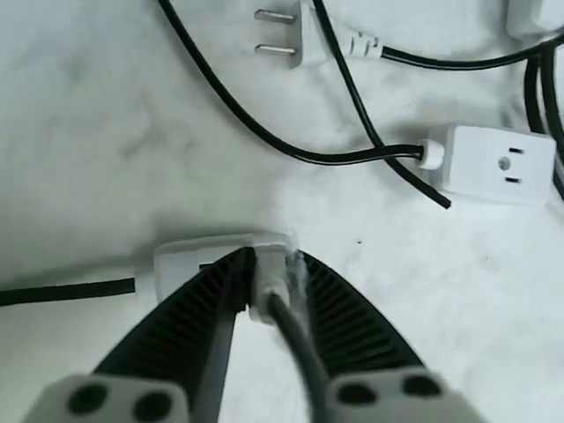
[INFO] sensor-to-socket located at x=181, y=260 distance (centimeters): 14
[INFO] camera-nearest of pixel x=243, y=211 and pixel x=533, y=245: pixel x=243, y=211
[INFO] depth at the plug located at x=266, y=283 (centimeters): 12
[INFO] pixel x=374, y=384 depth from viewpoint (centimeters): 8
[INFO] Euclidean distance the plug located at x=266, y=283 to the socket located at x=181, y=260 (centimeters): 4
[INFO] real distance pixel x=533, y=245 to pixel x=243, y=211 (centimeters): 13
